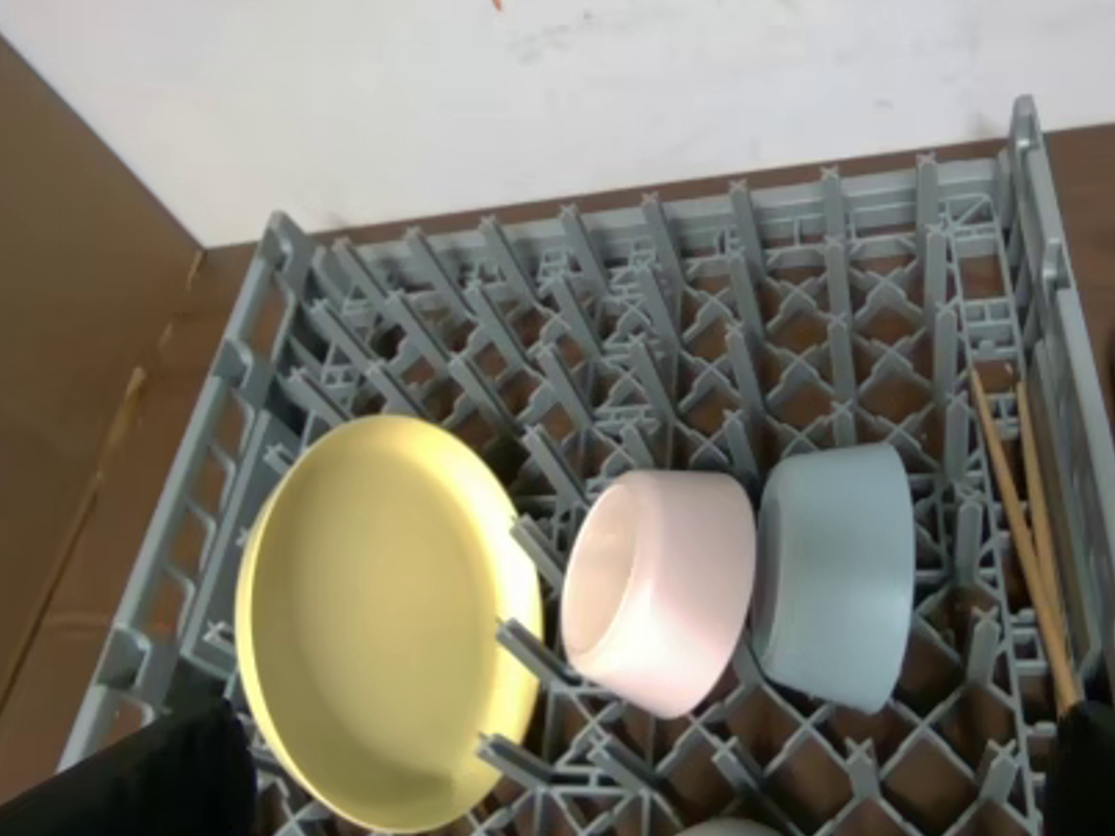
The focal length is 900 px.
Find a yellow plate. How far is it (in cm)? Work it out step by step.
Location: (385, 563)
Edges: (370, 827), (407, 419)
Size in the image = √((407 - 370)² + (827 - 419)²) = 410 px
True size ≈ 17.9 cm
Depth = focal length · true size / size in the image = 900 · 17.9 / 410 = 39.3 cm
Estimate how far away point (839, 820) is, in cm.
40.5
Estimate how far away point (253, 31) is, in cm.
60.0
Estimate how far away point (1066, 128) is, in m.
0.599
